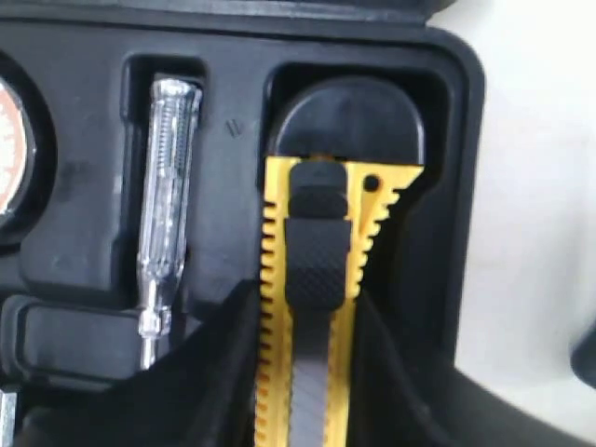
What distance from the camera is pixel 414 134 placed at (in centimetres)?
10.2

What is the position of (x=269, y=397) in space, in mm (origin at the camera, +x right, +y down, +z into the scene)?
(-7, 46, 111)

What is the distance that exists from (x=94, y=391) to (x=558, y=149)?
157 mm

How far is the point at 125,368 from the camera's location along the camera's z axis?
0.14m

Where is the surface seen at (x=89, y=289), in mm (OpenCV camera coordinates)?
(-57, 23, 127)

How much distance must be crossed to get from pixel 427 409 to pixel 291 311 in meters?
0.05

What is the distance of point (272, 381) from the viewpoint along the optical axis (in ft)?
0.36

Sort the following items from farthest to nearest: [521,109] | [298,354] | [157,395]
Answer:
[521,109], [298,354], [157,395]

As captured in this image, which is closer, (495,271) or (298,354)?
(298,354)

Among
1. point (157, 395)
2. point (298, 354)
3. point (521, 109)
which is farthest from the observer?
point (521, 109)

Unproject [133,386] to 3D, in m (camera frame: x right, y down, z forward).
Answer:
(-0.024, 0.027, 0.068)

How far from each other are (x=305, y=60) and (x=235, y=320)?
0.214 feet

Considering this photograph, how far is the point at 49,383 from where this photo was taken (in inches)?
5.69

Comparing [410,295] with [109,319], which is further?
[109,319]

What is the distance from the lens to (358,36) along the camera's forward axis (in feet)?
0.37

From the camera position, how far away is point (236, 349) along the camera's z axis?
0.08 metres

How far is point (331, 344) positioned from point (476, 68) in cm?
7.4

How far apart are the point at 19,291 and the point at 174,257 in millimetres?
55

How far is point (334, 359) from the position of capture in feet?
0.36

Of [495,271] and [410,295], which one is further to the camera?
[495,271]

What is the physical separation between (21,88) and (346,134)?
0.290 ft

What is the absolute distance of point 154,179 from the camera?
124 millimetres

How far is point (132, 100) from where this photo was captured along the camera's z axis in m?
0.12
